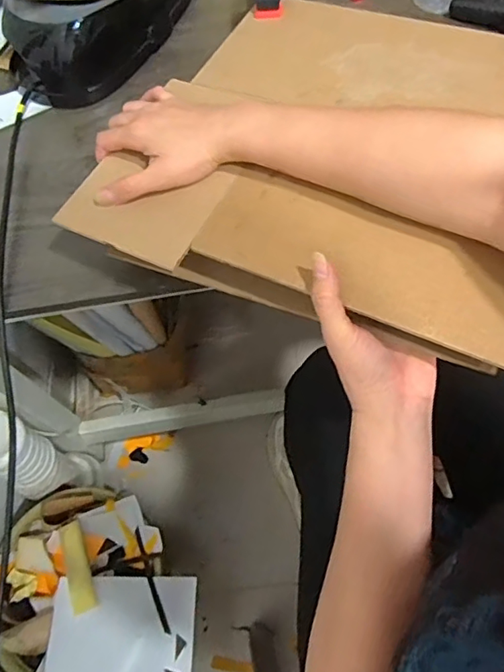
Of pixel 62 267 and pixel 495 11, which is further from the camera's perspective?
pixel 495 11

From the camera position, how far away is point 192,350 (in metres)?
1.22

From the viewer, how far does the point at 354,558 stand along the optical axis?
1.231 ft

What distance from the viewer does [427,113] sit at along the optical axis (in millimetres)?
362

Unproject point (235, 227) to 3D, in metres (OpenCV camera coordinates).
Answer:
(-0.014, -0.094, 0.437)

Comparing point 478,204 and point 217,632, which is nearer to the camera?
point 478,204

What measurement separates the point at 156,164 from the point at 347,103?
7.64 inches

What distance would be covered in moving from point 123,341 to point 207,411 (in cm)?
21.6

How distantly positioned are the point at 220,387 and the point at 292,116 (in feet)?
2.86

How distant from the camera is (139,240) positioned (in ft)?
1.46

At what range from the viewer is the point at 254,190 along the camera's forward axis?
0.45 m

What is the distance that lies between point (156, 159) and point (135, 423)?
0.69 meters

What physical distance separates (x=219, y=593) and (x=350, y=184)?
3.077 ft

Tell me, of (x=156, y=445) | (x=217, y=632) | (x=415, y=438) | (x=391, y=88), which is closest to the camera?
(x=415, y=438)

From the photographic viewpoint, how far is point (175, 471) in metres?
1.20

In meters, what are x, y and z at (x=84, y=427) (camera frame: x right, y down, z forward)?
(-0.317, 0.165, 1.029)

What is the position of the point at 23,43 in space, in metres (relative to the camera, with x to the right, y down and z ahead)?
(-0.263, -0.337, 0.569)

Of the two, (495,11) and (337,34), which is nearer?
(337,34)

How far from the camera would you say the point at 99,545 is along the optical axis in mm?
862

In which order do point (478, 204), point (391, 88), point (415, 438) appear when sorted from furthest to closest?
point (391, 88) > point (415, 438) > point (478, 204)

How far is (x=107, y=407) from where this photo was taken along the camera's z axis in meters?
1.19

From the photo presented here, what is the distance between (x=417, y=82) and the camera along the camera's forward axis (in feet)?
1.63

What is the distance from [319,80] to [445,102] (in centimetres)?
12.2
